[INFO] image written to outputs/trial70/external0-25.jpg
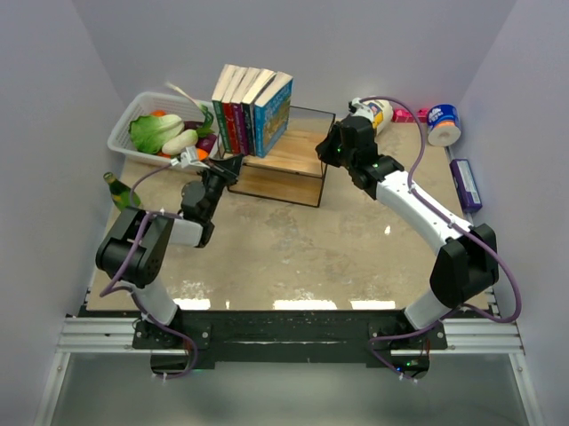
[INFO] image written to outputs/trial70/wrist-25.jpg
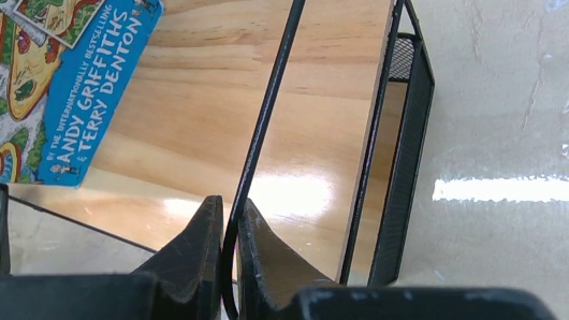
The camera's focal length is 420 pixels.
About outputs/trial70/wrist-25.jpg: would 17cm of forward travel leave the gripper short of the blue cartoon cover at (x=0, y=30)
no
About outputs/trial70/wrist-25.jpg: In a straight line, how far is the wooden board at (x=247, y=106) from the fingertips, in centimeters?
roughly 8.3cm
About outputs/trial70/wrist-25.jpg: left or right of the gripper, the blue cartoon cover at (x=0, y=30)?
left
